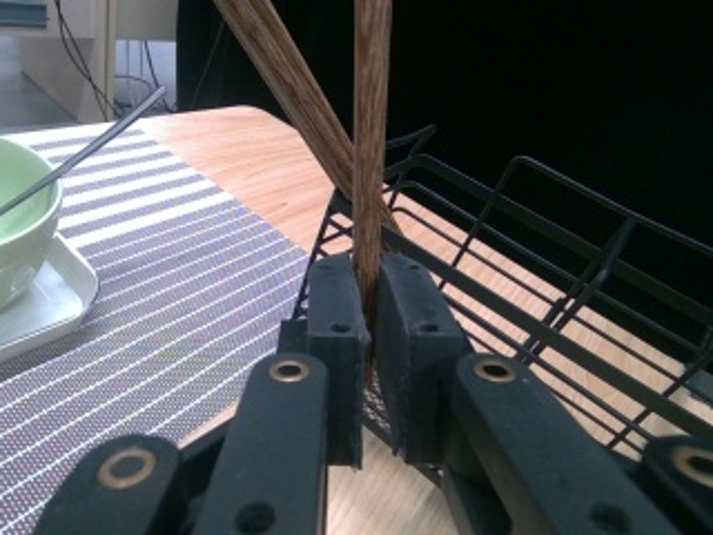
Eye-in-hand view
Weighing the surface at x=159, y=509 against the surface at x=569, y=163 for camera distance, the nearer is the surface at x=159, y=509.
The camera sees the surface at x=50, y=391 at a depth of 9 inches.
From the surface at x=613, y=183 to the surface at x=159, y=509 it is 36 inches.
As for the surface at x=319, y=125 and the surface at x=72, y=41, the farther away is the surface at x=72, y=41.
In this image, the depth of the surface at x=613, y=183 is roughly 33 inches.
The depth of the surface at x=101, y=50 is 53 inches.
